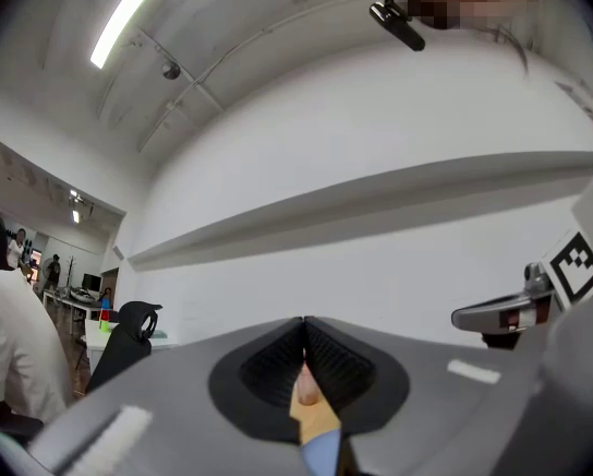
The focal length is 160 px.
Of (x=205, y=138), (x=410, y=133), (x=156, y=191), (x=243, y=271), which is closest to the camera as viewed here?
(x=410, y=133)

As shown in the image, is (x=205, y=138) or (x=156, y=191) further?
(x=156, y=191)

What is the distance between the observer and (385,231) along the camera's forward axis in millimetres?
566

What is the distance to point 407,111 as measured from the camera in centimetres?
50.7

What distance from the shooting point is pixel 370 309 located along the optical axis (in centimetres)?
50.7

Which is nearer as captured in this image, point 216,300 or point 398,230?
point 398,230

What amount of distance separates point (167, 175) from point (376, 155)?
2.266 metres

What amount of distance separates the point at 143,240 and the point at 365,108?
7.099 feet

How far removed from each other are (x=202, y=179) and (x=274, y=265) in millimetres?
862

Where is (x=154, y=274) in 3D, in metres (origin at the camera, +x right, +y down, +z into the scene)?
(-1.427, 0.369, 1.310)

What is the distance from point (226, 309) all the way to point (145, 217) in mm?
1791

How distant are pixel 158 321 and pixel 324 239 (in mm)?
1522

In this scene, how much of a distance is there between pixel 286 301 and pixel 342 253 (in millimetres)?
303

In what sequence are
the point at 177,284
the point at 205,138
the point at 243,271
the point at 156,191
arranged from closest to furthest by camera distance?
the point at 243,271 → the point at 177,284 → the point at 205,138 → the point at 156,191

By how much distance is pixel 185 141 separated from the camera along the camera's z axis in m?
1.834

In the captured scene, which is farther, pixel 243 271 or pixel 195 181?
pixel 195 181

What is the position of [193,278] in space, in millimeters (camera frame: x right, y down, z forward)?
(-693, 277, 975)

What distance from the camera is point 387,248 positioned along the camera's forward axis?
54.5 centimetres

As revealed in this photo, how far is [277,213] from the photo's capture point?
28.20 inches

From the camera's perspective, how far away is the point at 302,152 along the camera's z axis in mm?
670

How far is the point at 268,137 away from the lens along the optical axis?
84.6 cm

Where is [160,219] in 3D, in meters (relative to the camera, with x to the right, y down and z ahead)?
(-1.233, -0.164, 1.227)

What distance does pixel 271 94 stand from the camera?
1.102m
